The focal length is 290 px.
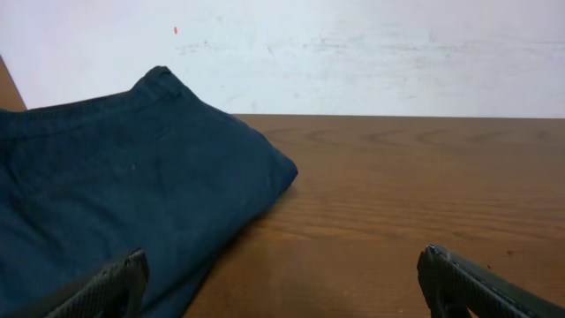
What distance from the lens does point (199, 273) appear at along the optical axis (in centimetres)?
25.7

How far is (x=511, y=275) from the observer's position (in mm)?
281

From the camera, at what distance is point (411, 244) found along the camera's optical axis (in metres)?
0.313

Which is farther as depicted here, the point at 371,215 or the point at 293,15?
the point at 293,15

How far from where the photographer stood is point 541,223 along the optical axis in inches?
13.55

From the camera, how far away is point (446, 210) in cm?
36.0

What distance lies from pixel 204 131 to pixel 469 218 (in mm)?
336

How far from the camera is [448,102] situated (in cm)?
59.6

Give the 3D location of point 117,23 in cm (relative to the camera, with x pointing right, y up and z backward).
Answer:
(-30.2, 24.7, -51.4)

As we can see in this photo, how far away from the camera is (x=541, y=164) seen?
0.458 meters

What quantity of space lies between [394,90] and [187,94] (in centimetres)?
41.4

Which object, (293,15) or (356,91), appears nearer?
(293,15)

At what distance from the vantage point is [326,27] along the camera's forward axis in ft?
1.705

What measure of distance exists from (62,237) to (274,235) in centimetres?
19.2

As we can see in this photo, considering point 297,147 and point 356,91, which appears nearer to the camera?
point 297,147

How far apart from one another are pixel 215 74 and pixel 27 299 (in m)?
0.460

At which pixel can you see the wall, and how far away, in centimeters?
[398, 53], 54.3 centimeters

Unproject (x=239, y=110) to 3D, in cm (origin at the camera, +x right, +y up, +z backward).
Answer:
(-9.4, 10.2, -60.3)
